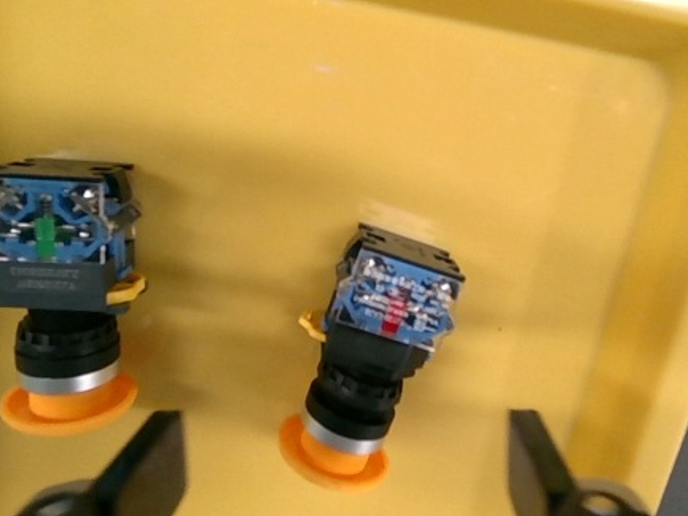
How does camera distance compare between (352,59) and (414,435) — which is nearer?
(352,59)

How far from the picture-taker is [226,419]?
0.230 metres

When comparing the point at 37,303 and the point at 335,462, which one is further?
the point at 335,462

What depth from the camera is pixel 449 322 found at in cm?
18.9

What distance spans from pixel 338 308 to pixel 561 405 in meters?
0.101

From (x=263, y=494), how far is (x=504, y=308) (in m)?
0.115

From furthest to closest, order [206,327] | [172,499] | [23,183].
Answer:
[206,327] > [23,183] > [172,499]

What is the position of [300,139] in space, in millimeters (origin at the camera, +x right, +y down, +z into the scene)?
(-14, -38, 196)

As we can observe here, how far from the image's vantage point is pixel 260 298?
0.705ft

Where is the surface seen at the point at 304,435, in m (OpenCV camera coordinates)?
(-0.012, 0.058, 0.205)

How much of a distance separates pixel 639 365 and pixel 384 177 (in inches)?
4.18

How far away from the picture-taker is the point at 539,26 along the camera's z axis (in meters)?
0.178

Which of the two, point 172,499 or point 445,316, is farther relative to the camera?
point 445,316

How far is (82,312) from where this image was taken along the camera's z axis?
0.188 meters

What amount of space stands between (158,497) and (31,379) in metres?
0.071

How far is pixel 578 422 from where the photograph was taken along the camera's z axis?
0.754 ft

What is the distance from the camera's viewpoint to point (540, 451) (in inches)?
5.12

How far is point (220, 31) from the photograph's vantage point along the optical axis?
7.28 inches

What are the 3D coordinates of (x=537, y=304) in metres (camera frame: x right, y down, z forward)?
(0.069, 0.017, 0.216)

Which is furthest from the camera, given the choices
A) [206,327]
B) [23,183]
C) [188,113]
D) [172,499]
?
[206,327]

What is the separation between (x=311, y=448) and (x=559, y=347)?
0.095 meters

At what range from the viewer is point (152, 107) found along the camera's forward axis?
0.192 metres

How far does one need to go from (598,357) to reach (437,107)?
10.9 centimetres
